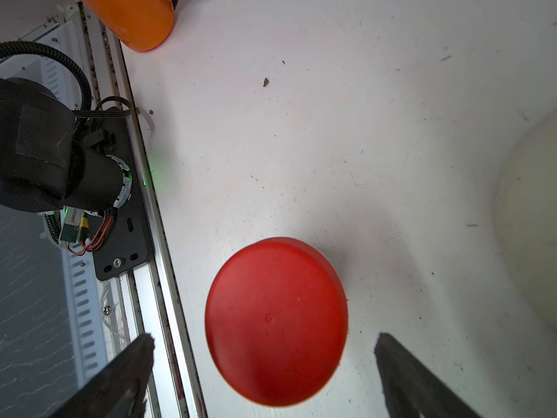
estimated depth of the spot at pixel (335,329) (inches):
4
estimated depth of the spot at pixel (295,61) (inches):
11
estimated depth of the spot at pixel (279,44) (inches):
12
estimated depth of the spot at pixel (543,341) (inches):
8
estimated depth of the spot at pixel (116,268) (inches):
10
estimated depth of the spot at pixel (174,366) (inches):
10
estimated 3D distance, the spot at pixel (543,341) to the spot at pixel (116,268) (inches):
15
